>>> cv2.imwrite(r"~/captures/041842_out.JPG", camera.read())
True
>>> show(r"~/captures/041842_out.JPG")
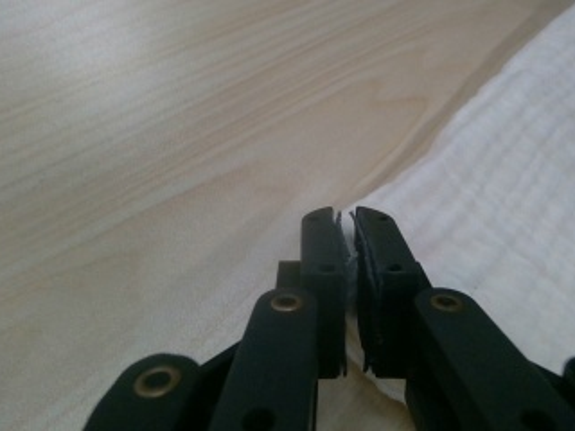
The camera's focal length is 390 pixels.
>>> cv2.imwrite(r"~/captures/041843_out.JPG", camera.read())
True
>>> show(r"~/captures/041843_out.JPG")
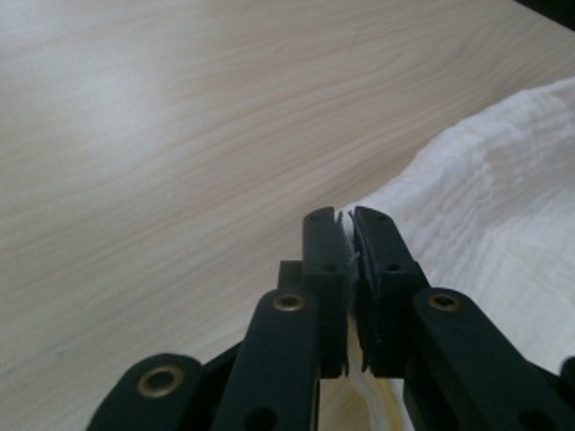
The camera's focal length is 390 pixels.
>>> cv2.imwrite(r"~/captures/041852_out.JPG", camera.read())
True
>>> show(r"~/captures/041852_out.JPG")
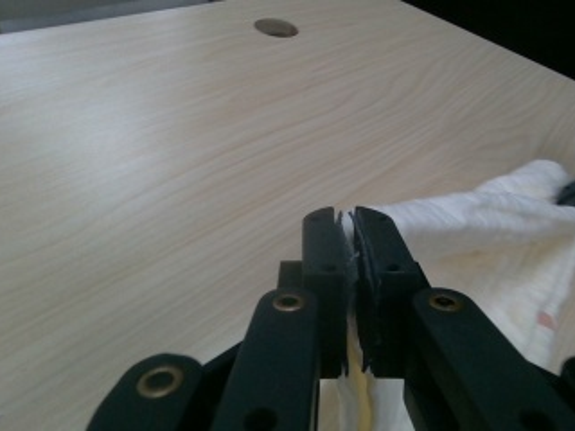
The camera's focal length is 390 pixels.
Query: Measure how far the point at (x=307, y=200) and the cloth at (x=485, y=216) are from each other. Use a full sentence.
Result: The Euclidean distance from the point at (x=307, y=200) to the cloth at (x=485, y=216) measures 106 millimeters.
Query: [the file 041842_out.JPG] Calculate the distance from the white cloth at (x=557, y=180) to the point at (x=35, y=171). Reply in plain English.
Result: Straight-line distance, the white cloth at (x=557, y=180) to the point at (x=35, y=171): 192 millimeters.
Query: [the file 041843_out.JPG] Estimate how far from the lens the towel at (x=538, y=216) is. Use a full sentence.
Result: Measured from the camera, the towel at (x=538, y=216) is 223 millimeters away.
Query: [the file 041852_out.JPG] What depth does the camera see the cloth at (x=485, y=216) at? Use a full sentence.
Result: The cloth at (x=485, y=216) lies at roughly 219 millimeters from the camera.
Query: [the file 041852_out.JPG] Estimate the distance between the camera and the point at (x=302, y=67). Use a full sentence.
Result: The distance between the lens and the point at (x=302, y=67) is 373 millimeters.
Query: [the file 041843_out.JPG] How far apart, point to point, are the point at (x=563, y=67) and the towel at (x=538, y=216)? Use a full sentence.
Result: The estimated distance from the towel at (x=538, y=216) to the point at (x=563, y=67) is 265 millimeters.
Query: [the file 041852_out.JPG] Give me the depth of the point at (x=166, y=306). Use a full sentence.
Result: The distance between the lens and the point at (x=166, y=306) is 188 millimeters.
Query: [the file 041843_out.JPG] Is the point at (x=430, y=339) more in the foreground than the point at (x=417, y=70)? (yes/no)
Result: yes
